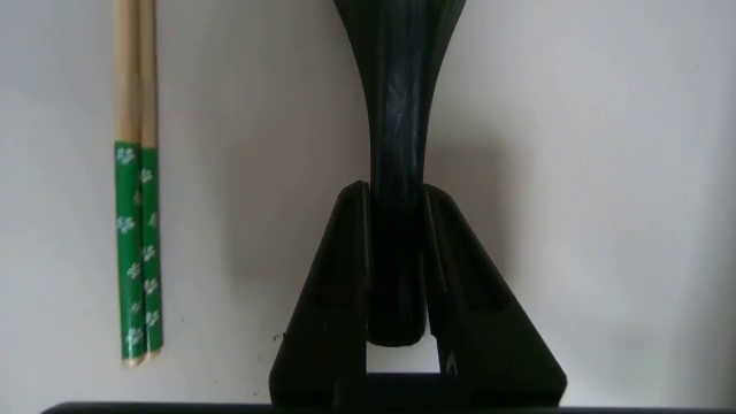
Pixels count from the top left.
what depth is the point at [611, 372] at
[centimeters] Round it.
16 centimeters

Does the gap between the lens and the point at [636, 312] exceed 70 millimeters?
yes

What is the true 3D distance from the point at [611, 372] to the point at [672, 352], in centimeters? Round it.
3 centimeters

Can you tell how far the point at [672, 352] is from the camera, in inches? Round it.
6 inches

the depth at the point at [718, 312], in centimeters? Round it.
16 centimeters

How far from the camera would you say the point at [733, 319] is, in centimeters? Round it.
16 centimeters

